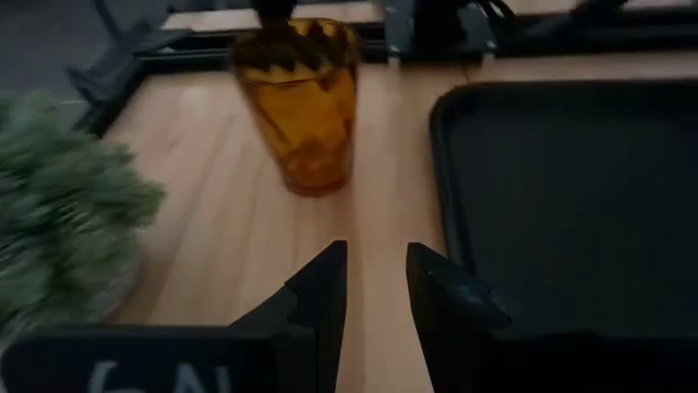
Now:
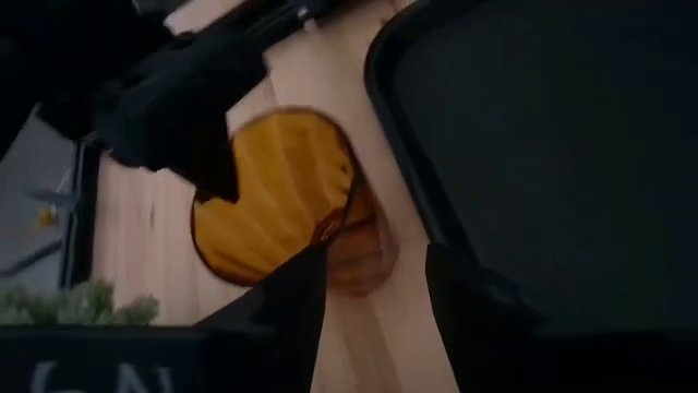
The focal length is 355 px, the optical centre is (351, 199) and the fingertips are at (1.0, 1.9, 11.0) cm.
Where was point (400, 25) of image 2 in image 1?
[475, 92]
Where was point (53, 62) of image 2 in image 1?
out of view
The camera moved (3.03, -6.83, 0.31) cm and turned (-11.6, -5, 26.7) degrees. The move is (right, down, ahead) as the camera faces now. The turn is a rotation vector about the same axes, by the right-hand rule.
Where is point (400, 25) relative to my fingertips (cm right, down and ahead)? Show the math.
Match in image 1: (475, 92)
Lens distortion: small
Corrected for the turn = (475, 92) rotated by (11.6, 5, -26.7) degrees = (436, -55)
Parallax in y = -55 − 25 = -80 px
Pixels from centre = -55 − 199 = -254 px
Depth = (focal length × move down − pixels from centre × move ahead) / parallax = (355 × (-6.83) − (-254) × 0.31) / (-80) = (-2424.65 − (-78.74)) / (-80) = -2345.91 / (-80) = 29.3 cm
Right of the camera ≈ 4.1 cm
Down from the camera ≈ -14.5 cm
Offset = (right, down, depth) − fingertips = (4.1, -14.5, 29.3) − (1.0, 1.9, 11.0) = (3.1, -16.4, 18.3) cm
Between the fingers? no
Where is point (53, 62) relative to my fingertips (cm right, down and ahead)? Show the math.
Match in image 1: out of view, so can't triangulate
Depth by eye ≈ 13.6 cm
Right of the camera ≈ -11.6 cm
Down from the camera ≈ -5.3 cm
Offset = (right, down, depth) − fingertips = (-11.6, -5.3, 13.6) − (1.0, 1.9, 11.0) = (-12.6, -7.2, 2.6) cm
Between the fingers? no
